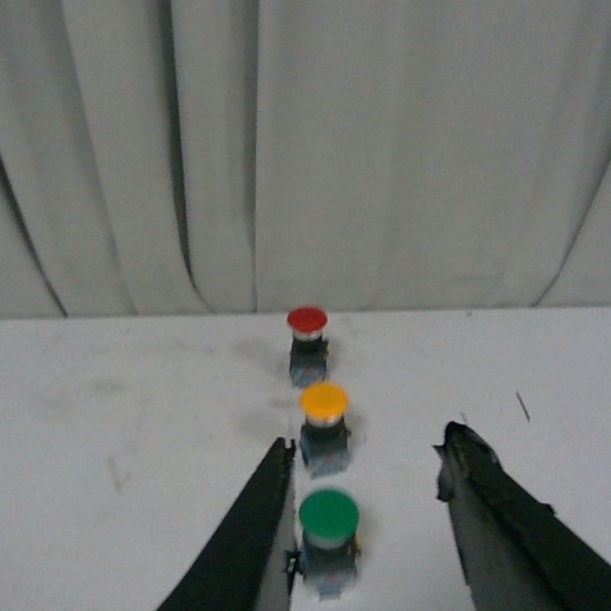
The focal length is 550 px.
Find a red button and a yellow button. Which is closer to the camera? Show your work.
Red button: at (307, 318), depth ≈ 54.0 cm
Yellow button: at (322, 401), depth ≈ 44.3 cm
Depths: 44.3 < 54.0
Closer: yellow button
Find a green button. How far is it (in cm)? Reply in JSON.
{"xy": [329, 512], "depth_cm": 36.8}
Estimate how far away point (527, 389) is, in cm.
55.0
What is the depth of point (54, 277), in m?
0.586
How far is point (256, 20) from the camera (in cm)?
44.5
